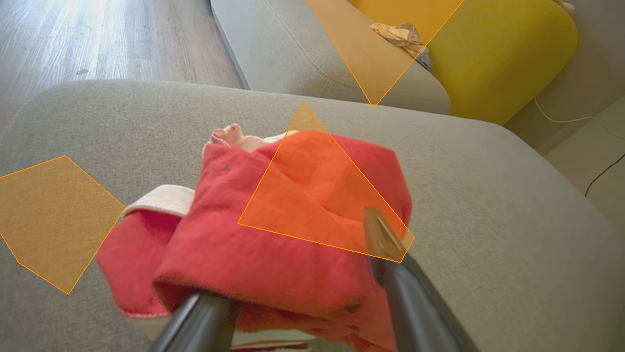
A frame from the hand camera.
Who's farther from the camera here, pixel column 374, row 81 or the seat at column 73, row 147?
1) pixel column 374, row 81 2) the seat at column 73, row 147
1

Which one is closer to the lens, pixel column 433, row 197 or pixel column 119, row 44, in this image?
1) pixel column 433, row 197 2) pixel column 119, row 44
1

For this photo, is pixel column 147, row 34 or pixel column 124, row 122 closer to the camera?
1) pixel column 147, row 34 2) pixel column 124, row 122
2

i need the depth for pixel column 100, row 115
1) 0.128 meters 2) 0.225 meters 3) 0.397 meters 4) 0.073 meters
2

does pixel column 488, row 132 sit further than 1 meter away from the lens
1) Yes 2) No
2

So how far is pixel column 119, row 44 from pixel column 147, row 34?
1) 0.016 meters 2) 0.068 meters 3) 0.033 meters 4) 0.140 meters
4

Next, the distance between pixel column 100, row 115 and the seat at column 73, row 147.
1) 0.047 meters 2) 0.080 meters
1

